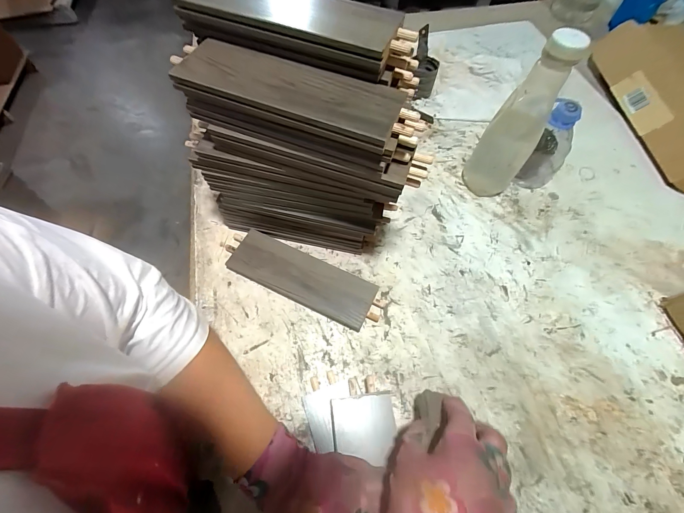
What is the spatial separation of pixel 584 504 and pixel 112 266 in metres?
0.51

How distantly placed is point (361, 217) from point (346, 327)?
14.5cm

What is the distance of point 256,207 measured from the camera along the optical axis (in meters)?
0.40

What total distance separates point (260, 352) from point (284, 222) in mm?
172

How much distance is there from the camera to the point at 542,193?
0.51 m

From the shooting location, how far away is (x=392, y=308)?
41.6 cm

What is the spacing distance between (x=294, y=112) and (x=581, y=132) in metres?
0.58

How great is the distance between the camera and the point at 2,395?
13.9cm

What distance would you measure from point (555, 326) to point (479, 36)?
0.67 m

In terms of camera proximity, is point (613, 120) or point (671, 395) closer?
point (671, 395)

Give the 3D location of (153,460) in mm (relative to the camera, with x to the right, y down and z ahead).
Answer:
(-127, 138, 208)

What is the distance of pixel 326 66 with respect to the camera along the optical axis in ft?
0.92

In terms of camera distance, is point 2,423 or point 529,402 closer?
point 2,423

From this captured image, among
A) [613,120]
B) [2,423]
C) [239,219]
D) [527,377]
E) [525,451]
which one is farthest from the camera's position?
[613,120]

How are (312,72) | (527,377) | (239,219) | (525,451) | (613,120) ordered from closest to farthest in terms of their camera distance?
(312,72), (525,451), (527,377), (239,219), (613,120)

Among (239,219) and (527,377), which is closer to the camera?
(527,377)

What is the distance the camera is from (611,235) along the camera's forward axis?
474 mm

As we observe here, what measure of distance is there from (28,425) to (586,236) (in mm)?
629

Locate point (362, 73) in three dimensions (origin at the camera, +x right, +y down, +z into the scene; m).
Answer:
(0.018, -0.161, 0.272)

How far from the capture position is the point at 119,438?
0.18 metres

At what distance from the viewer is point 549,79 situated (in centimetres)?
35.4

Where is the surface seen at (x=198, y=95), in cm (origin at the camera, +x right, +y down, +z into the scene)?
(-13.1, -14.7, 28.1)

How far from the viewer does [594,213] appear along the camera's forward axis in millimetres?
496
